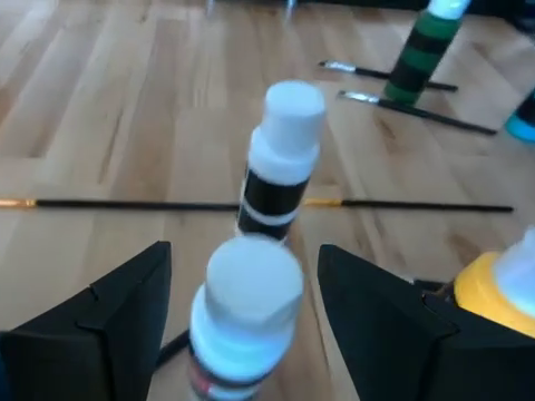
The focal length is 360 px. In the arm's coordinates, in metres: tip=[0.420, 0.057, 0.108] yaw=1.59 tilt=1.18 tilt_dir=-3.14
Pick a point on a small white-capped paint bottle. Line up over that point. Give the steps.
Small white-capped paint bottle: pixel (245, 312)
Going straight down, the gripper lands at: (248, 266)
Gap right in the picture ≈ -0.002 m
Gap up in the picture ≈ -0.019 m
Picture right, in the arm's axes = (cos(yaw), sin(yaw)) = (cos(1.59), sin(1.59)) = (-0.019, 1.000)
Picture up, in the arm's axes = (-sin(yaw), cos(yaw)) = (-1.000, -0.019)
Move = gap right × picture right + gap up × picture up = -0.002 × (-0.019, 1.000) + (-0.019) × (-1.000, -0.019) = (0.019, -0.002) m
New position = tip + move = (0.420, 0.057) + (0.019, -0.002) = (0.439, 0.055) m
Length of the move = √(0.019² + (-0.002)²) = 0.019 m
Lined up already (within 0.02 m)? 0.019 < 0.02, so yes
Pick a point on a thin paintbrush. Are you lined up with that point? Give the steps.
Thin paintbrush: pixel (136, 205)
Going straight down, the gripper lands at: (248, 266)
Gap right in the picture ≈ -0.059 m
Gap up in the picture ≈ 0.105 m
Picture right, in the arm's axes = (cos(yaw), sin(yaw)) = (cos(1.59), sin(1.59)) = (-0.019, 1.000)
Picture up, in the arm's axes = (-sin(yaw), cos(yaw)) = (-1.000, -0.019)
Move = gap right × picture right + gap up × picture up = -0.059 × (-0.019, 1.000) + 0.105 × (-1.000, -0.019) = (-0.104, -0.061) m
New position = tip + move = (0.420, 0.057) + (-0.104, -0.061) = (0.316, -0.004) m
Length of the move = √((-0.104)² + (-0.061)²) = 0.121 m
Lined up (within 0.02 m)? 0.121 ≥ 0.02, so no
